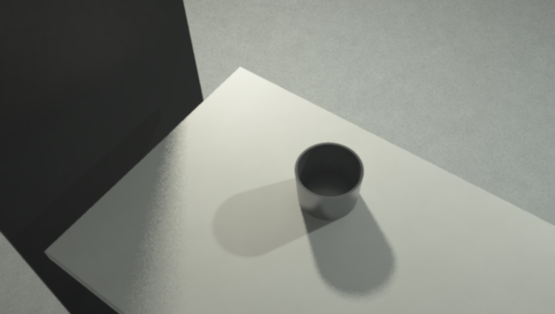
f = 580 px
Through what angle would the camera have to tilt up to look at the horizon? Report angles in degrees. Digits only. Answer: 53
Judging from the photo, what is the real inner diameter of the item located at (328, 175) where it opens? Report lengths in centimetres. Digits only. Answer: 11
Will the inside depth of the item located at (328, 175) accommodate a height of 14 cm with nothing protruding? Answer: No
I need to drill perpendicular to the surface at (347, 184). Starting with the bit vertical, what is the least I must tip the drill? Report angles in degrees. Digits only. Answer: 1
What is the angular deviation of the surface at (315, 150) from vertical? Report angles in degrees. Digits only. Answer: 4
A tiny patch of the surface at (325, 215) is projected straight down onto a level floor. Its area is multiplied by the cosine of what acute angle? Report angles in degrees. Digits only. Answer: 86
